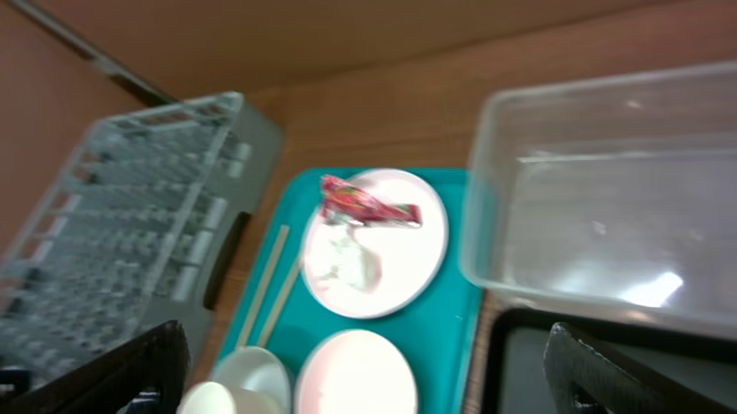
<question>vertical offset, wrist-cam image, gripper line to the white plate at (357, 380)</question>
<answer>Moving 0.235 meters down aligns it.</answer>
<question>Check: the teal tray at (431, 328) lies to the left of the end effector? True or false?</question>
<answer>false</answer>
<question>What is the forward (approach-axis) distance from the jaw tips to the teal tray at (431, 328)?</question>
<answer>0.223 meters forward.</answer>
<question>Side offset from my fingertips to the white plate at (357, 380)?</question>
<answer>Best guess: 0.009 meters to the left.</answer>
